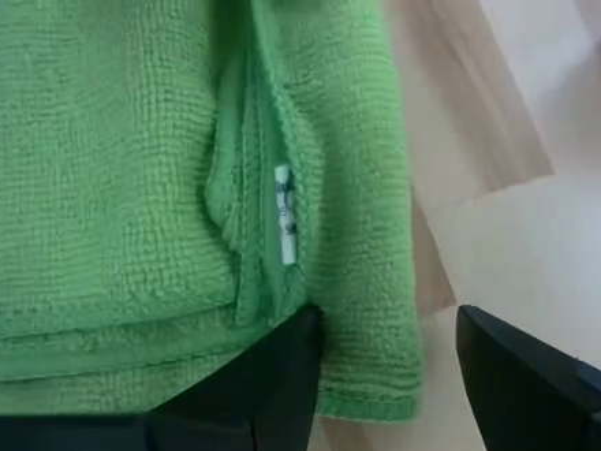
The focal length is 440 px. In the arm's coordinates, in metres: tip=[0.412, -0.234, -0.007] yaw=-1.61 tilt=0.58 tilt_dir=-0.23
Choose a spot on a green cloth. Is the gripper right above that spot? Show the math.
Green cloth: pixel (108, 115)
Spot straight below the gripper: (384, 327)
Error right in the image: about -0.068 m
Error up in the image: about 0.050 m
Image right, in the arm's axes = (cos(yaw), sin(yaw)) = (cos(-1.61), sin(-1.61)) = (-0.039, -0.999)
Image up, in the arm's axes = (-sin(yaw), cos(yaw)) = (0.999, -0.039)
Move = error right * image right + error up * image up = -0.068 * (-0.039, -0.999) + 0.050 * (0.999, -0.039) = (0.053, 0.066) m
Target = tip + move = (0.412, -0.234) + (0.053, 0.066) = (0.465, -0.168) m
Length of the move = sqrt(0.053^2 + 0.066^2) = 0.085 m
Lined up (within 0.02 m)? 0.085 >= 0.02, so no
